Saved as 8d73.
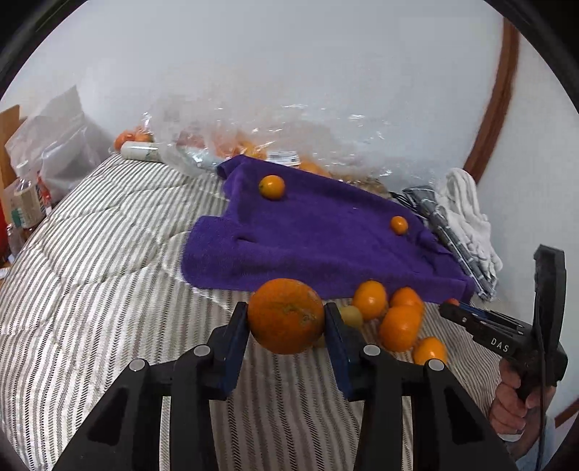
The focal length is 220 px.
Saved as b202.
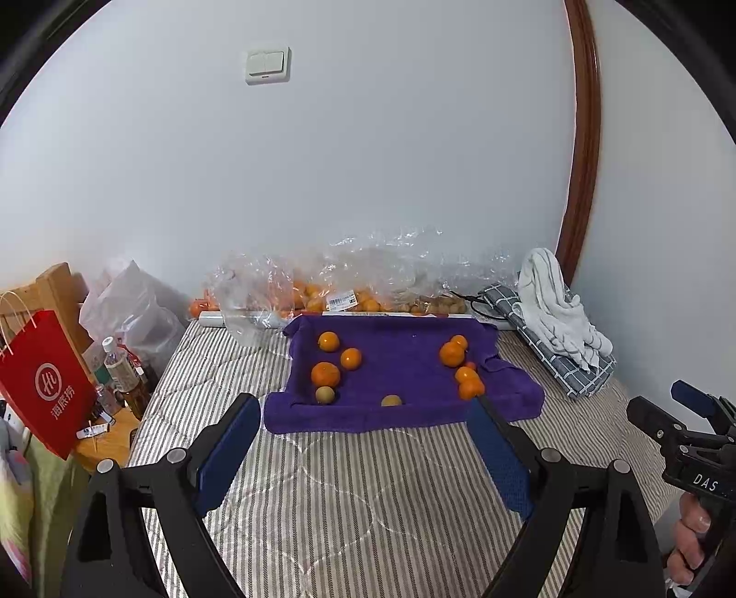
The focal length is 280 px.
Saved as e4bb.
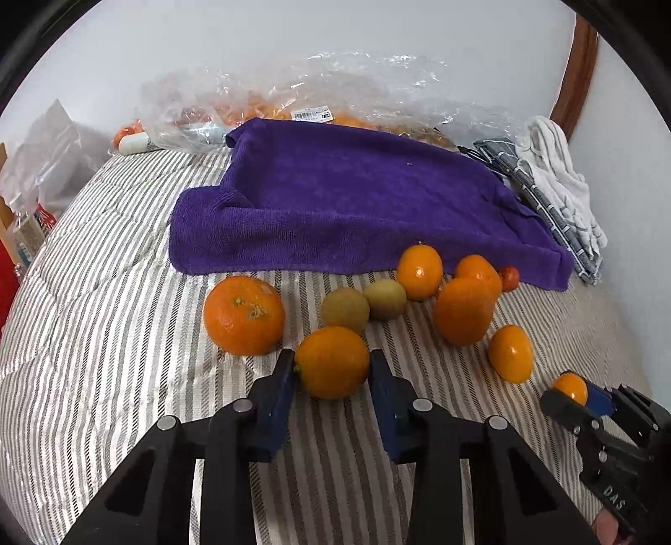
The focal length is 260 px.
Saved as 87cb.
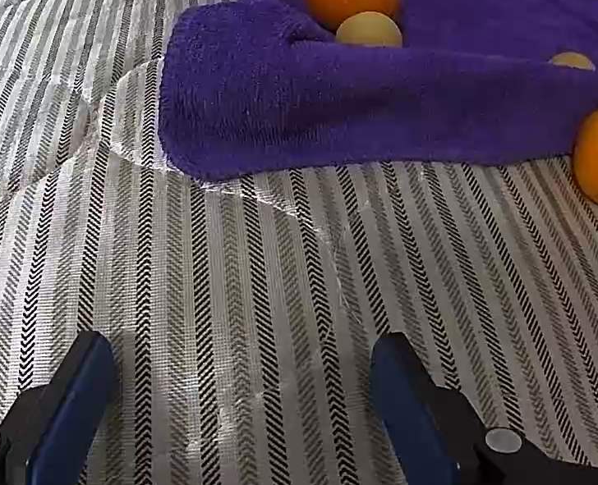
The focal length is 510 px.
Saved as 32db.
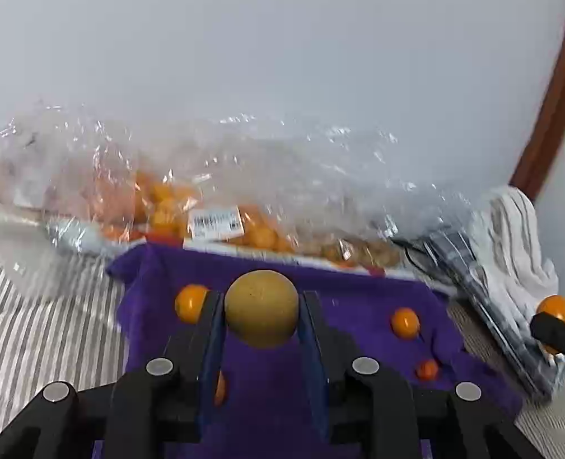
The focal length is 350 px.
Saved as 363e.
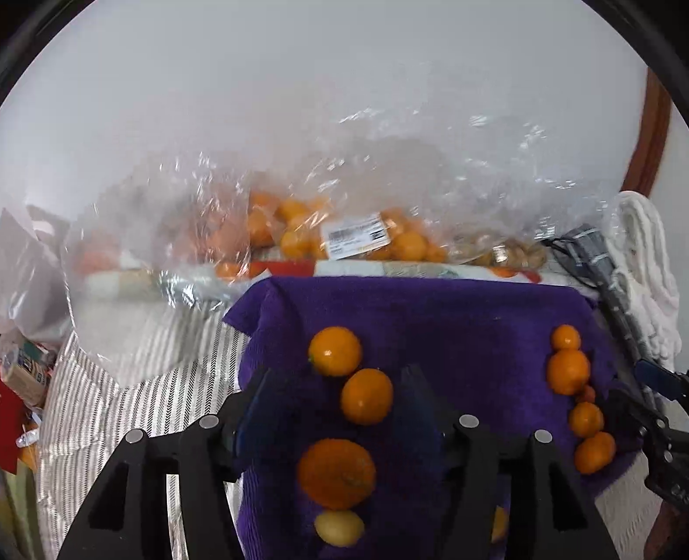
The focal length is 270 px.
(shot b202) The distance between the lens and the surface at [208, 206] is 50.6cm.
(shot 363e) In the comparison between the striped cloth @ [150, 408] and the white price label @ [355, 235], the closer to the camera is the striped cloth.
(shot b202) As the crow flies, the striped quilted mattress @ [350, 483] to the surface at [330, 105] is 62.7cm.
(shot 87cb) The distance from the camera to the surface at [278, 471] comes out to 10.9cm.
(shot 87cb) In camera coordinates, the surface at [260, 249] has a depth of 14.4cm.
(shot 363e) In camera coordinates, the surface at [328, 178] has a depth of 23.6cm.
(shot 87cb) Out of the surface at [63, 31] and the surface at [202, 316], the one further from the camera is the surface at [63, 31].
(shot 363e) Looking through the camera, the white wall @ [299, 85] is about 22.2cm away.
